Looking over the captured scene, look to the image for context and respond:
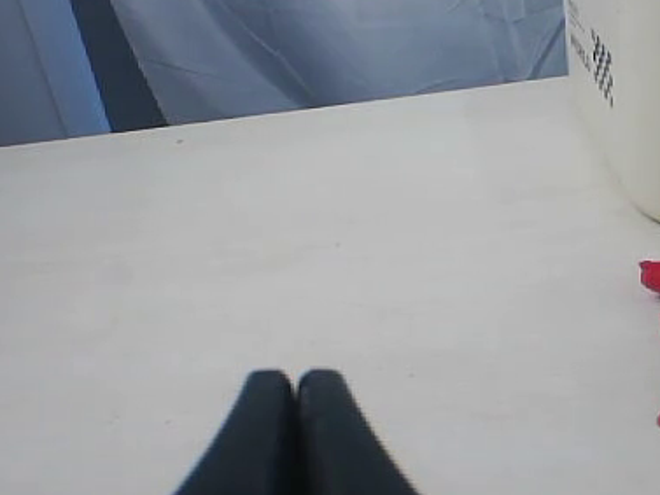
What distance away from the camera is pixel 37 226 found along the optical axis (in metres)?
0.59

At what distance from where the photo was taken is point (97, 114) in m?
1.07

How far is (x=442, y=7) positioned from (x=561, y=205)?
356 mm

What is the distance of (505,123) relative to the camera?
617 mm

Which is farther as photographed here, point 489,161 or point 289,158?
point 289,158

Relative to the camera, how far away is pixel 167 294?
1.633 ft

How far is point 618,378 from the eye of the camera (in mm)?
391

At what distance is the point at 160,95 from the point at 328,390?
0.92m

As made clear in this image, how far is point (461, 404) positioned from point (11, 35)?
0.87m

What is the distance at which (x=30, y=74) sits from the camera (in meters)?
1.08

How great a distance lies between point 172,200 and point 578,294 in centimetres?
28.5

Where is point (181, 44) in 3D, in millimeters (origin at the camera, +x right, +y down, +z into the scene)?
(-165, -225, 937)

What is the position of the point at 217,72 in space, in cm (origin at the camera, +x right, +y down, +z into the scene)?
(-12.4, -19.4, 94.1)

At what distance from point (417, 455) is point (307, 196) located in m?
0.24

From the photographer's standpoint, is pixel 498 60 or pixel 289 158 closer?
pixel 289 158

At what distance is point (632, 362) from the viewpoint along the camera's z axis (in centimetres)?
39.8

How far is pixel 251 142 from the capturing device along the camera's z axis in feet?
2.15

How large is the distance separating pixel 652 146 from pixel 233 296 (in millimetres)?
238

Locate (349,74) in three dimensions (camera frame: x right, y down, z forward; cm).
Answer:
(2.0, -17.8, 87.7)

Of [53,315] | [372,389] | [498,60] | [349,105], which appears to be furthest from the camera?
[498,60]

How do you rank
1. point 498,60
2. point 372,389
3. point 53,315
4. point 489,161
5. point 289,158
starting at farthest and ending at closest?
point 498,60 → point 289,158 → point 489,161 → point 53,315 → point 372,389

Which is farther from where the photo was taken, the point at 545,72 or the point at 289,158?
the point at 545,72

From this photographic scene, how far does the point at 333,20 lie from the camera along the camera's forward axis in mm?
844
